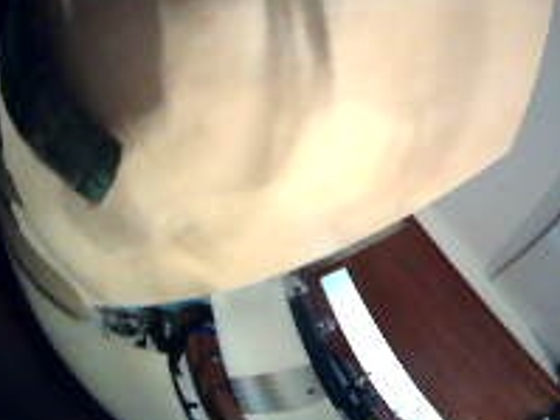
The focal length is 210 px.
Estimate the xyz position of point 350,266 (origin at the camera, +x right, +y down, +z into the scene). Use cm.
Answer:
(45.4, 40.9, 147.1)

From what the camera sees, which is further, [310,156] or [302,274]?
[302,274]

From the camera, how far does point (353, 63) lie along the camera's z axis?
2.68 inches

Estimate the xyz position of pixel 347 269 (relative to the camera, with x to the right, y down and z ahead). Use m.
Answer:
(0.437, 0.429, 1.484)

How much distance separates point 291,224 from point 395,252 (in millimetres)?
1479

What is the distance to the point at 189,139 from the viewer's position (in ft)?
0.291

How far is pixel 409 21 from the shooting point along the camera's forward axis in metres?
0.052

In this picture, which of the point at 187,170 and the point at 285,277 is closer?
the point at 187,170

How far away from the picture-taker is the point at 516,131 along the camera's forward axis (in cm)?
12.6

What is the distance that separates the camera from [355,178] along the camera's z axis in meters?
0.124

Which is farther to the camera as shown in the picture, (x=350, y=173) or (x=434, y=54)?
(x=350, y=173)

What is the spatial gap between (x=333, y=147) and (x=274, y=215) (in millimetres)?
56

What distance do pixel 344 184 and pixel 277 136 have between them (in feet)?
0.181

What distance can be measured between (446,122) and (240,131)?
0.126 m

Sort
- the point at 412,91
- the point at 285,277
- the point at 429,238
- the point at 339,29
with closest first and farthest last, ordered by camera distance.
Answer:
the point at 339,29 → the point at 412,91 → the point at 285,277 → the point at 429,238

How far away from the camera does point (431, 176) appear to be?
0.142 meters

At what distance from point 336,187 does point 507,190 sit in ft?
2.998

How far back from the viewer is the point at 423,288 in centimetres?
117.0

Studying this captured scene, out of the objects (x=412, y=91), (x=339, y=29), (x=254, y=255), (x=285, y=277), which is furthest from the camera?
(x=285, y=277)

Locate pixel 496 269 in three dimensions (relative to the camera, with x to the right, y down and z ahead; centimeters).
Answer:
(108.4, 45.9, 79.1)

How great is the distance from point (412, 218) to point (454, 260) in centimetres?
44.8

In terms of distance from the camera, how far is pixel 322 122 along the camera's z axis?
3.53 inches

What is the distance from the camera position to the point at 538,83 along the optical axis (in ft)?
0.648
